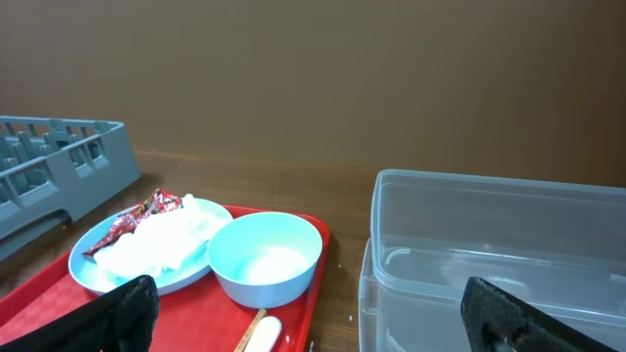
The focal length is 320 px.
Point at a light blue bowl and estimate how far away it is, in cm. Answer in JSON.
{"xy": [264, 250], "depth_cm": 38.5}
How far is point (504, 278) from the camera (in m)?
0.352
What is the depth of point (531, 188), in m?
0.338
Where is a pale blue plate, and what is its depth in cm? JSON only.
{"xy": [92, 279], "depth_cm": 34.2}
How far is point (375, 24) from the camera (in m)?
0.521
